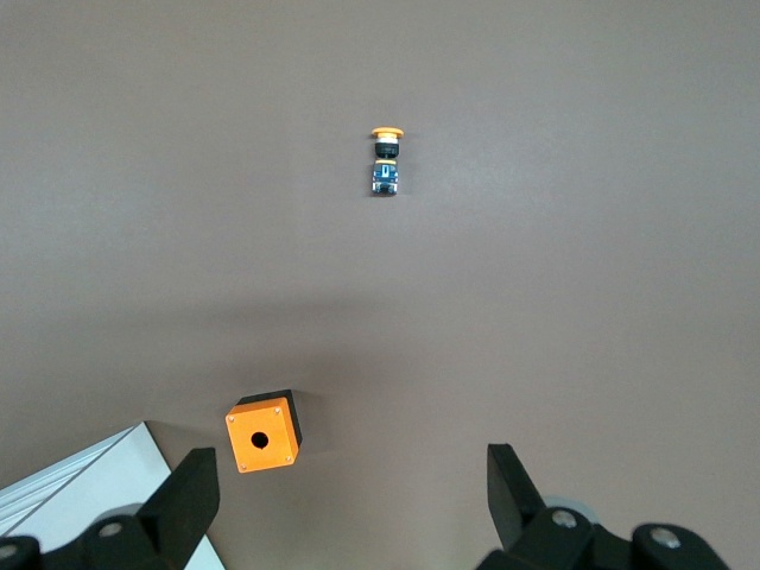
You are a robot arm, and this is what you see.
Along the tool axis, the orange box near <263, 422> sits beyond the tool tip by 38.5 centimeters.
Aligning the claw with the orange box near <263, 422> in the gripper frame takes 13.2 centimeters to the left and 15.2 centimeters down.
